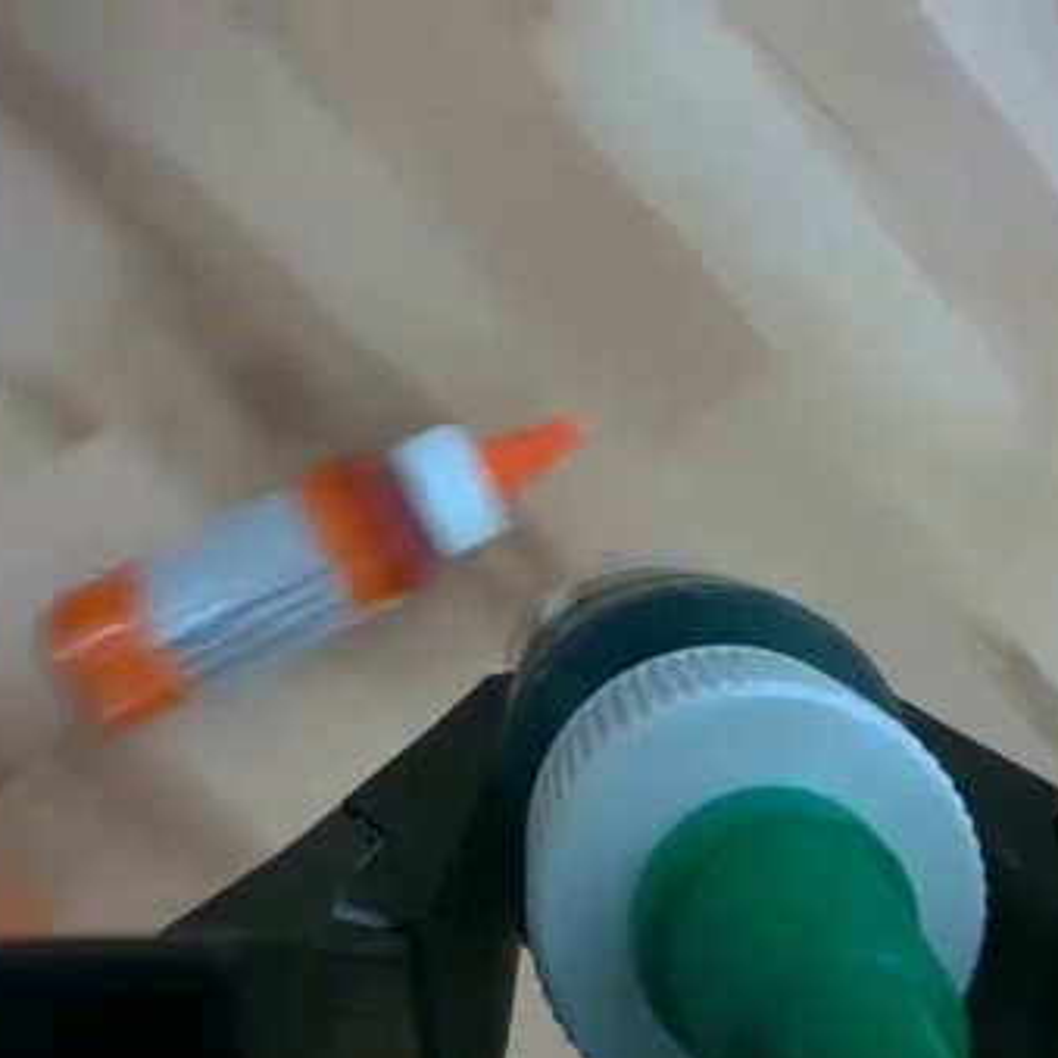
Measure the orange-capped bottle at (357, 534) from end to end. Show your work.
Real size ≈ 11.9 cm
Edge pixels: (68, 679), (576, 425)
Size in pixels = √((576 − 68)² + (679 − 425)²) = 568 px
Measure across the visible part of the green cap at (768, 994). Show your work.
Real size ≈ 1.5 cm
Edge pixels: (674, 1035), (918, 930)
Size in pixels = √((918 − 674)² + (1035 − 930)²) = 266 px
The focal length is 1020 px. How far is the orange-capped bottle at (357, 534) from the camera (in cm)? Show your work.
Depth = focal length × real size ÷ size in pixels = 1020 × 11.9 ÷ 568 = 21.4 cm
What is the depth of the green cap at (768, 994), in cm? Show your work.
Depth = focal length × real size ÷ size in pixels = 1020 × 1.5 ÷ 266 = 5.8 cm
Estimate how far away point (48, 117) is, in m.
0.23
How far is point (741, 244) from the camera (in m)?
0.25
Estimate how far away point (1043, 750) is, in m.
0.28
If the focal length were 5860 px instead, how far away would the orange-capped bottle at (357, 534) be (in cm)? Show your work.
Depth = focal length × real size ÷ size in pixels = 5860 × 11.9 ÷ 568 = 122.8 cm
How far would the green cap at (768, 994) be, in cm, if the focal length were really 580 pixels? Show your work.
Depth = focal length × real size ÷ size in pixels = 580 × 1.5 ÷ 266 = 3.3 cm
